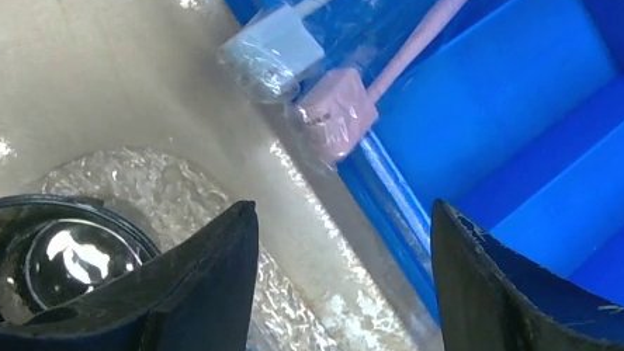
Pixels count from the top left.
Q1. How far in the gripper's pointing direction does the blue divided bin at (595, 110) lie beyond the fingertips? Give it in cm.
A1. About 13 centimetres along the axis.

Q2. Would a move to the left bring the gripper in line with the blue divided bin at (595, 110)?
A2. Nope

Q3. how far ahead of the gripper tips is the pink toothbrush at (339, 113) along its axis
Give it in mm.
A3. 44 millimetres or so.

